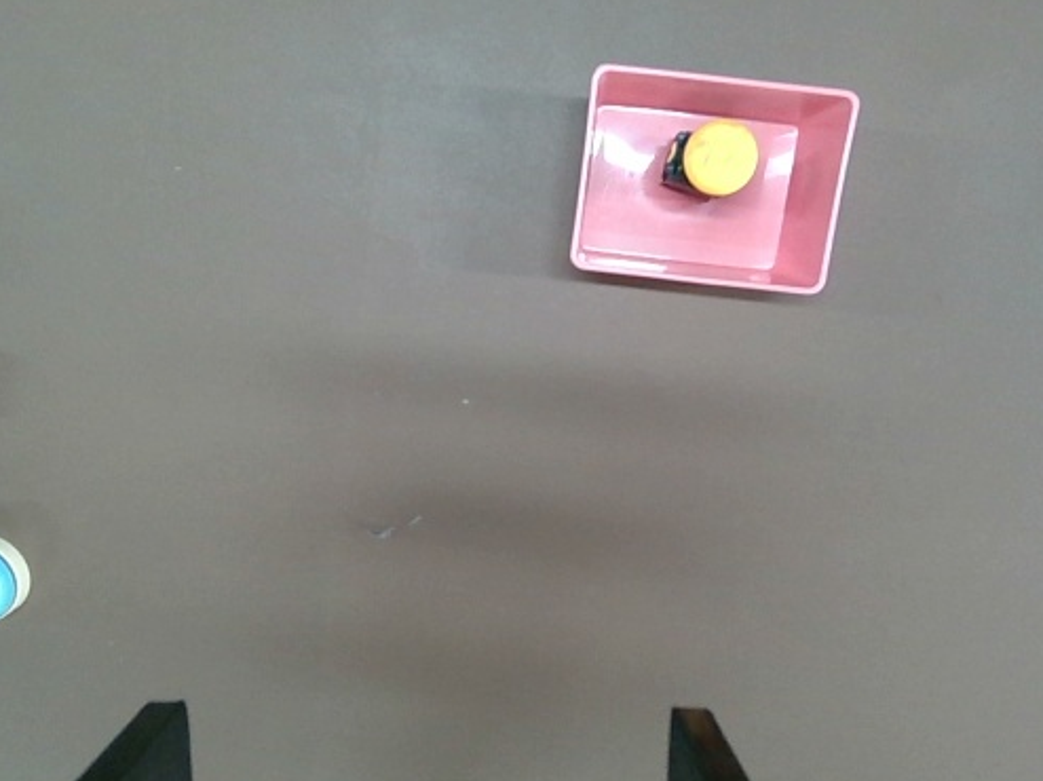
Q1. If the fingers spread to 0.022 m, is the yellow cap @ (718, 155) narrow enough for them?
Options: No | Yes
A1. No

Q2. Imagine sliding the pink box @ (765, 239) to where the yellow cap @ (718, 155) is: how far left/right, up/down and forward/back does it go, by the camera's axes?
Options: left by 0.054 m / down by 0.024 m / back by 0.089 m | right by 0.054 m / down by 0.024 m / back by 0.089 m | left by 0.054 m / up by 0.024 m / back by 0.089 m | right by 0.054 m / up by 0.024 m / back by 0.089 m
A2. left by 0.054 m / up by 0.024 m / back by 0.089 m

